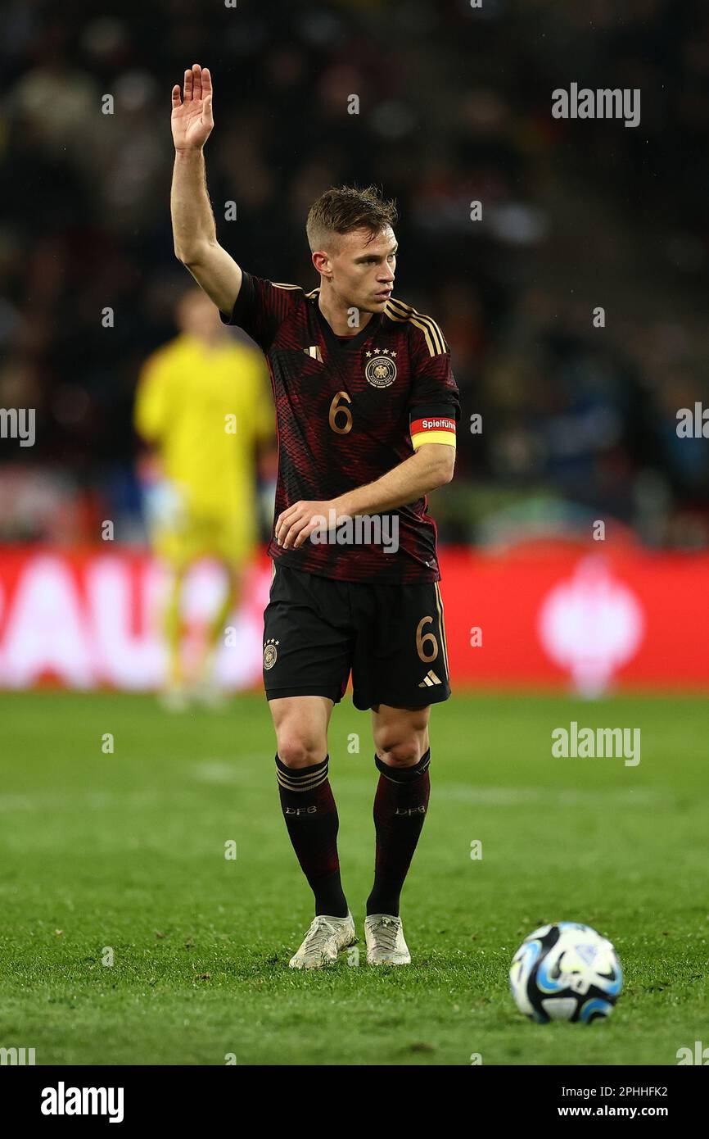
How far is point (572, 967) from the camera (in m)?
7.85
